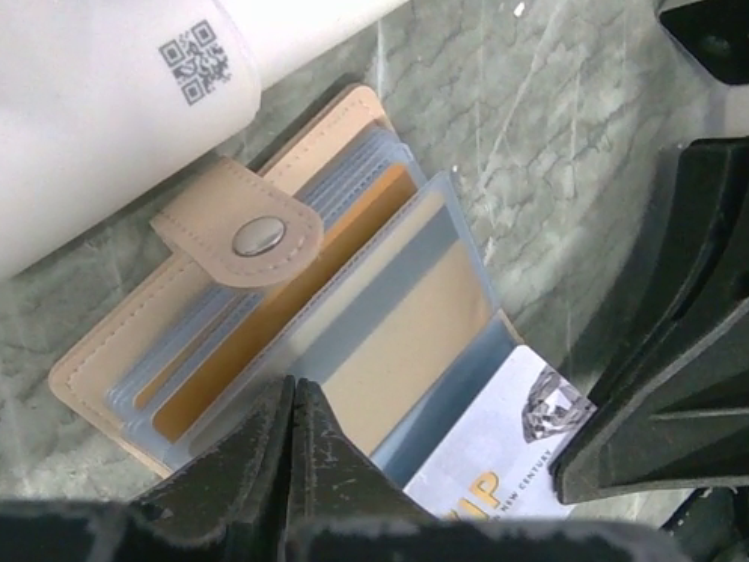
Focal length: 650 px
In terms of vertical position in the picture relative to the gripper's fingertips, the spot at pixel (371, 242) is further up.
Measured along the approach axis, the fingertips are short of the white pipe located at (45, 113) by 0.7 centimetres.
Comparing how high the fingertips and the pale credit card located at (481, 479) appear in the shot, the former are higher.
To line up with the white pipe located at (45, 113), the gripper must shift left.
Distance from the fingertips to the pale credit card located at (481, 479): 8.6 centimetres.
